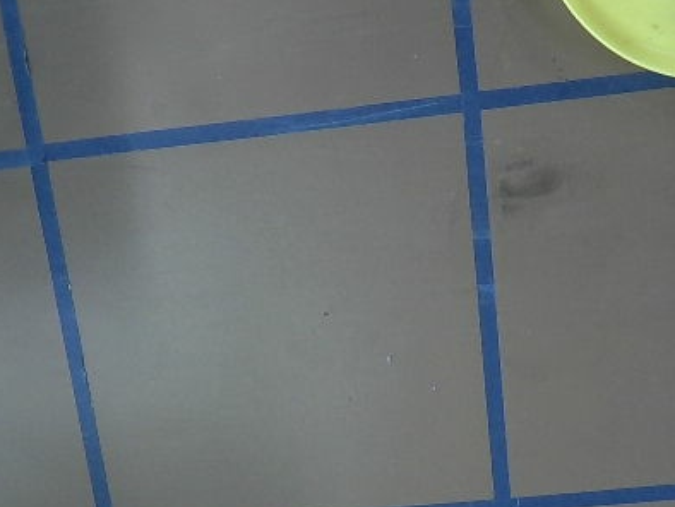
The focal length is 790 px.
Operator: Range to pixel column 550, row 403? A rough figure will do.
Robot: It's 0.45 metres away.
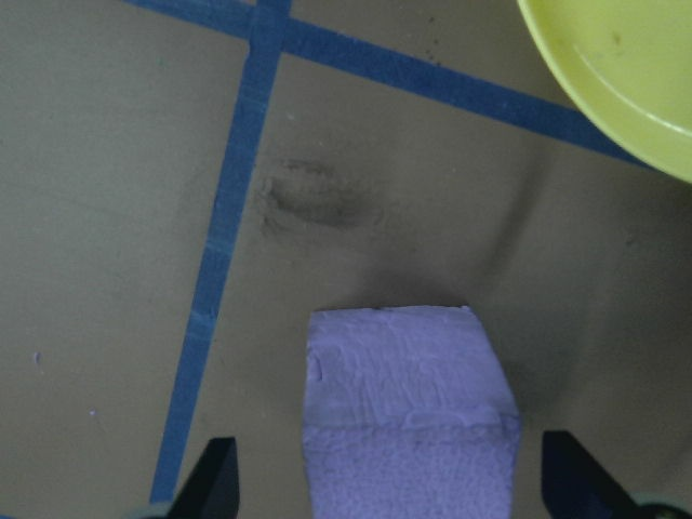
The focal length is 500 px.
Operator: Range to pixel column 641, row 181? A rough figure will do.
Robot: It's 0.16 metres away.
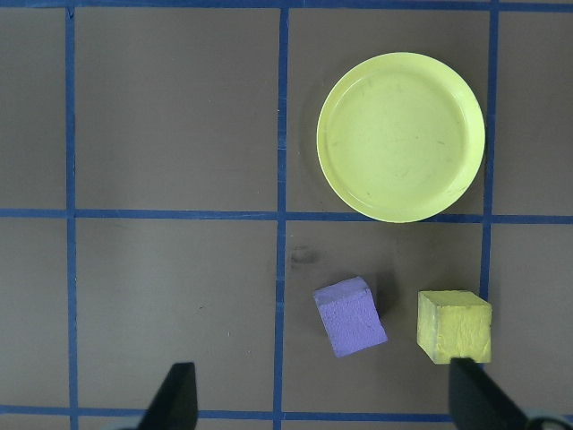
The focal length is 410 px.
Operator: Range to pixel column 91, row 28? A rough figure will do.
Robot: It's 0.46 metres away.
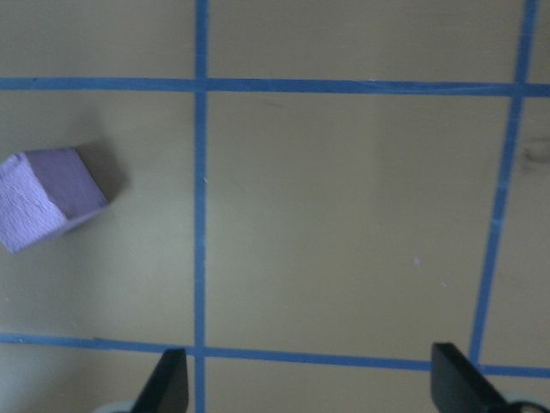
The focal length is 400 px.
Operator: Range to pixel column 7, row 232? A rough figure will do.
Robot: It's 0.29 metres away.
